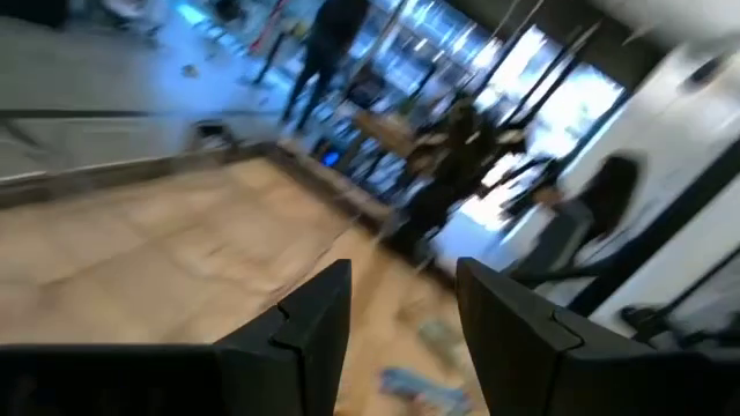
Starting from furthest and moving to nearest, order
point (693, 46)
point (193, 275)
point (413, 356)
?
point (693, 46) > point (413, 356) > point (193, 275)

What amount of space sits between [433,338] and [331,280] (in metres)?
0.550

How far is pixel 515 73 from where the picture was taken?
3850 millimetres

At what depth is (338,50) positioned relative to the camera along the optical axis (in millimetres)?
3935

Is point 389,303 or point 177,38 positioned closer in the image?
point 389,303

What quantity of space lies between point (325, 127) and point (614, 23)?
294.7cm

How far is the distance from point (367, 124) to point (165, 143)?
53.09 inches

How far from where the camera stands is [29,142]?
1.740m

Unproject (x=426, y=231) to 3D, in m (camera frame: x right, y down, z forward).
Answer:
(0.115, 0.042, 0.805)

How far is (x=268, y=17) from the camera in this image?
437.6 cm

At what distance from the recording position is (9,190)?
354mm

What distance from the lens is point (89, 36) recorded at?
10.526ft

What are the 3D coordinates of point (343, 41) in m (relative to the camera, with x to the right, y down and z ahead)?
(-0.299, -1.785, 3.894)

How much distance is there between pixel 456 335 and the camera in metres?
0.647

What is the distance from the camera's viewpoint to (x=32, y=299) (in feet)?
0.978

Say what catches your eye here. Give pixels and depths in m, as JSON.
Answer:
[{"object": "bars", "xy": [441, 341], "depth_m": 0.606}]

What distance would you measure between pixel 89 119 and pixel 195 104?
120.8 cm

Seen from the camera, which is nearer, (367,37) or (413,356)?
(413,356)
